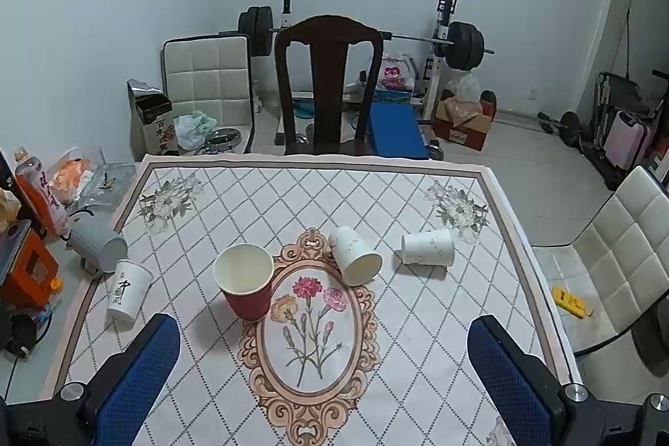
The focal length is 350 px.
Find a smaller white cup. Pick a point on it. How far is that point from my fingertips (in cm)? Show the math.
Where the fingertips would meet: at (325, 313), depth ≈ 12.9 cm
Smaller white cup: at (358, 261), depth ≈ 56.8 cm
Forward = object depth - fingertip depth = 56.8 - 12.9 = 43.9 cm
Right of the fingertips ≈ 5.8 cm
Down from the fingertips ≈ 3.5 cm
Straight-line distance = √(forward² + right² + down²) = √(43.9² + 5.8² + 3.5²) = 44.4 cm
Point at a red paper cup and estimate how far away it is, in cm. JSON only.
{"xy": [242, 268], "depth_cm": 50.9}
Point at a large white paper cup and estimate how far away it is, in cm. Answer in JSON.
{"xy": [132, 278], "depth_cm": 52.2}
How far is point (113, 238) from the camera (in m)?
0.567
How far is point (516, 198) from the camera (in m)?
1.944
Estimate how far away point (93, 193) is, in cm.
73.8
